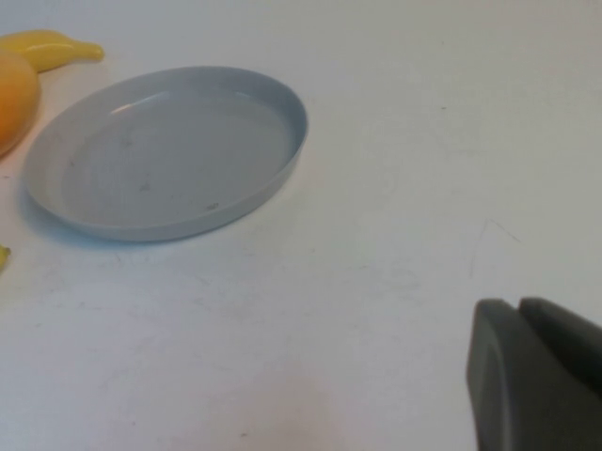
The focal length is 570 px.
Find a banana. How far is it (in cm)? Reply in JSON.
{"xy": [47, 49], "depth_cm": 49.6}
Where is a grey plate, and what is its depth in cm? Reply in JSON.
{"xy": [167, 154], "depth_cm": 39.3}
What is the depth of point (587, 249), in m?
0.30
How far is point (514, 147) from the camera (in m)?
0.37
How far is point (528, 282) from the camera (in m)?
0.29
